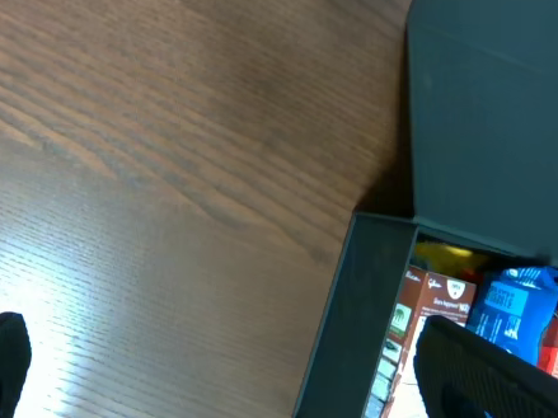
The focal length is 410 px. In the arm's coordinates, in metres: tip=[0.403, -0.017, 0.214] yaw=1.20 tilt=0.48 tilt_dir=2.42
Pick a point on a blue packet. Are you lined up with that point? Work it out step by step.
Blue packet: at (516, 304)
Going straight down, the gripper lands at: (165, 230)
Offset right in the image ≈ 0.223 m
Offset up in the image ≈ -0.042 m
Image right, in the arm's axes = (cos(yaw), sin(yaw)) = (cos(1.20), sin(1.20)) = (0.362, 0.932)
Image up, in the arm's axes = (-sin(yaw), cos(yaw)) = (-0.932, 0.362)
Move = offset right × image right + offset up × image up = 0.223 × (0.362, 0.932) + (-0.042) × (-0.932, 0.362) = (0.120, 0.193) m
Goal = tip + move = (0.403, -0.017) + (0.120, 0.193) = (0.523, 0.176) m
Length of the move = √(0.120² + 0.193²) = 0.227 m
Lined up (within 0.02 m)? 0.227 ≥ 0.02, so no
